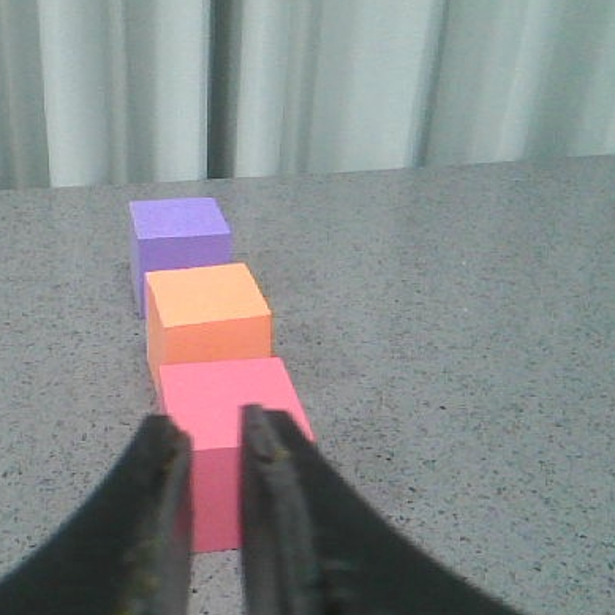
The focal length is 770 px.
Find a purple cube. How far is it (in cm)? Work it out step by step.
Pixel: (182, 233)
Edges: (132, 259), (231, 252)
Size in the image = sqrt((231 - 132)^2 + (259 - 252)^2) = 99 px
Physical size: about 6.5 cm
Depth = focal length * physical size / size in the image = 770 * 6.5 / 99 = 50.6 cm
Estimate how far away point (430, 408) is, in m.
0.442
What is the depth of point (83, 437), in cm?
41.4
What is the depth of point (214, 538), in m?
0.347
